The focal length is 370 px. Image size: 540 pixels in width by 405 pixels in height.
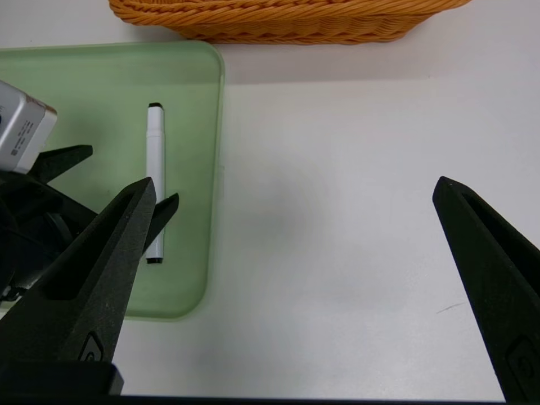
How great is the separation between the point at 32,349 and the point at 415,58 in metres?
0.38

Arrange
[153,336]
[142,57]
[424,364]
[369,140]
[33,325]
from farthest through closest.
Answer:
[142,57], [369,140], [153,336], [424,364], [33,325]

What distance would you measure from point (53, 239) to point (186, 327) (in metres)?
0.14

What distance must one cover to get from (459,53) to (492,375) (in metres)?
0.28

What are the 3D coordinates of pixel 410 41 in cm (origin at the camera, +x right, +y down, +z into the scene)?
(13.6, -15.6, 35.4)

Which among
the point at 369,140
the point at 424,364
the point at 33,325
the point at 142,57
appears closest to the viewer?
the point at 33,325

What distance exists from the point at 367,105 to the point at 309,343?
219 mm

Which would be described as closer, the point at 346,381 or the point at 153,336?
the point at 346,381

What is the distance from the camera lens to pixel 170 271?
0.32 metres

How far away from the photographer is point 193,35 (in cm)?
35.4

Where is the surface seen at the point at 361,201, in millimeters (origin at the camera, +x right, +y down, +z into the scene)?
(81, -1, 324)

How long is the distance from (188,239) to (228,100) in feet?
0.46

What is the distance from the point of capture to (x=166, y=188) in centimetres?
34.1

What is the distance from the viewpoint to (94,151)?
14.05 inches

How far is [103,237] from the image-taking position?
0.09 m

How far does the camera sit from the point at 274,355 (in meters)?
0.30

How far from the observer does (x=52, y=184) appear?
1.158 ft

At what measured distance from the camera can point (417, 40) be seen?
0.35 metres

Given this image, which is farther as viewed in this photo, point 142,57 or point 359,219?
point 142,57

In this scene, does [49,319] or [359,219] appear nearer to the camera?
[49,319]

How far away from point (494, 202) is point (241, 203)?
0.717 ft

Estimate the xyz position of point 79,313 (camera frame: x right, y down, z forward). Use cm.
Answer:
(-3.6, 2.1, 6.8)

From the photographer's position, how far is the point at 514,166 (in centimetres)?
31.8
